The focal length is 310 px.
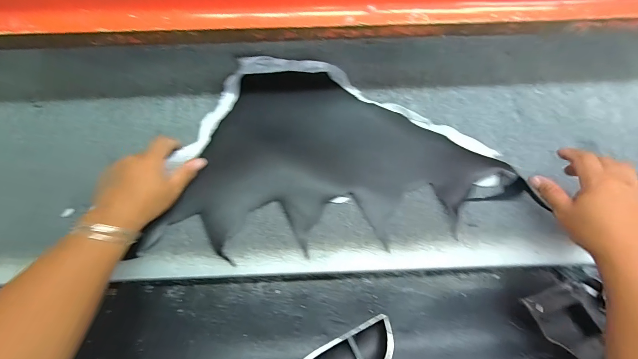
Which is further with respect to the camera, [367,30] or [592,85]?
[592,85]

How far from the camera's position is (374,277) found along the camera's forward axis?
42.5 cm

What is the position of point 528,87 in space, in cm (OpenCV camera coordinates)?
(33.9, -14.9, 49.7)

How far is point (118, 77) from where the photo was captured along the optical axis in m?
0.548

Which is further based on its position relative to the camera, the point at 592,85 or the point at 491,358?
the point at 592,85

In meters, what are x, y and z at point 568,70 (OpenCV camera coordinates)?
(0.411, -0.180, 0.508)

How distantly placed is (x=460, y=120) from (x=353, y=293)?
1.010 feet

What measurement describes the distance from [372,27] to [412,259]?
0.293 m

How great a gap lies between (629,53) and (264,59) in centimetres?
61.0

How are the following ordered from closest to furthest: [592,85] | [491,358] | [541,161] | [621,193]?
1. [621,193]
2. [491,358]
3. [541,161]
4. [592,85]

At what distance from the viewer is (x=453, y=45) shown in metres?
0.522

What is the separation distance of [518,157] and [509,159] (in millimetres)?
14

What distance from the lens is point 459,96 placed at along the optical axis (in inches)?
19.52

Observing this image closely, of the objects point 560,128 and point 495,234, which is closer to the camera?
point 495,234

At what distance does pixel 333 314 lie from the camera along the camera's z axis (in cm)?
40.5

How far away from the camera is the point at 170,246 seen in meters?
0.387

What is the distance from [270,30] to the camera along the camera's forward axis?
0.367 meters

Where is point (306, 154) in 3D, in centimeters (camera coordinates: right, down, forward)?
(-1.8, -3.6, 44.8)

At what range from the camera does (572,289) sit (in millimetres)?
408

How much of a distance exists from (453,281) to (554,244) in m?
0.134

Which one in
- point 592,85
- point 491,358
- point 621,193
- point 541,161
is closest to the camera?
point 621,193

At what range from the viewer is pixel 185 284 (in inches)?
16.29

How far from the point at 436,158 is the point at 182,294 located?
398 mm
